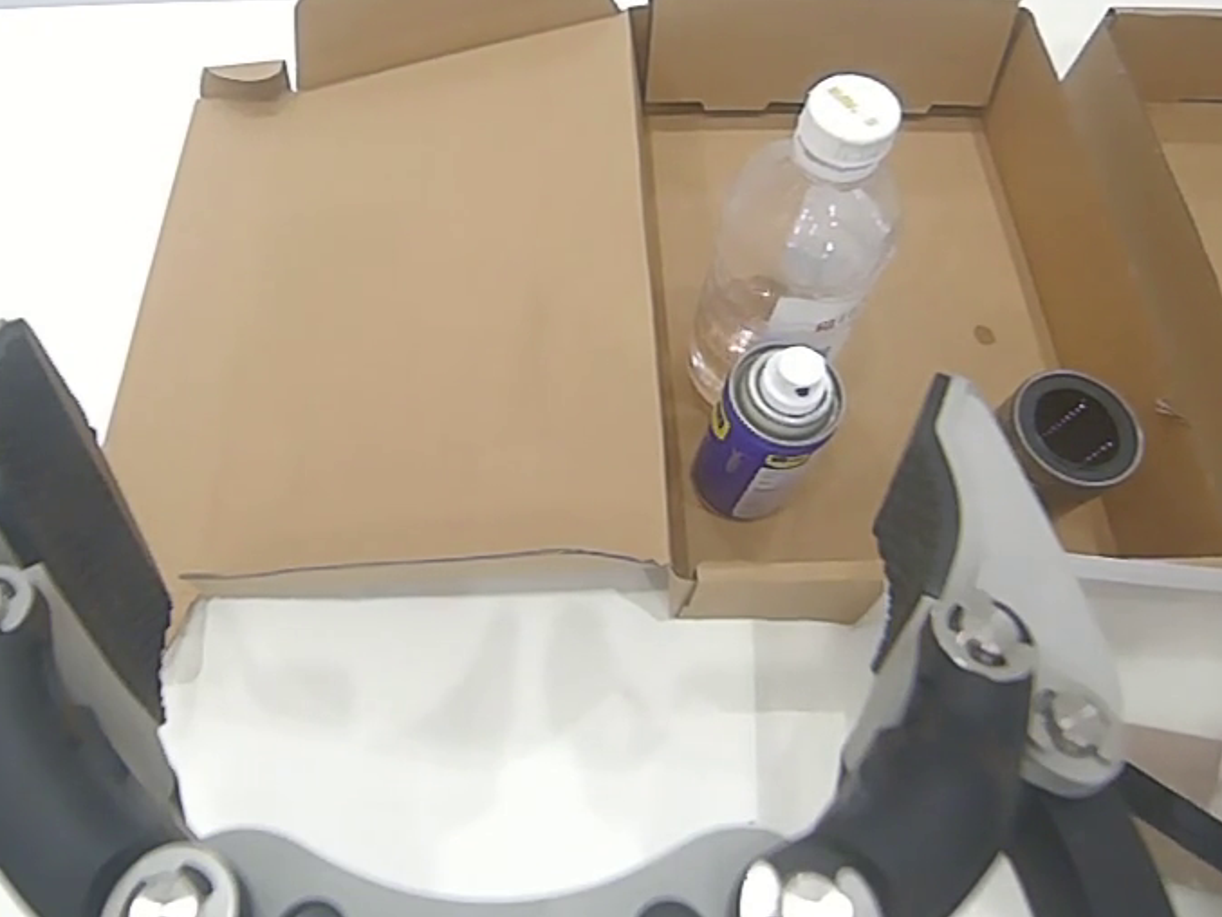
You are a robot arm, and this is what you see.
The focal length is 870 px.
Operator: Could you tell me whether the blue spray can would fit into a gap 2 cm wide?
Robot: No
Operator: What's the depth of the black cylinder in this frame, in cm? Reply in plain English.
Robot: The range from the camera to the black cylinder is 35 cm.
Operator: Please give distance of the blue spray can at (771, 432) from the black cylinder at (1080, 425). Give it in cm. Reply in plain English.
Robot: The distance separating the blue spray can and the black cylinder is roughly 14 cm.
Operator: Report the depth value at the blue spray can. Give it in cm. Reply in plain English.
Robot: The z-distance from the camera to the blue spray can is 32 cm.
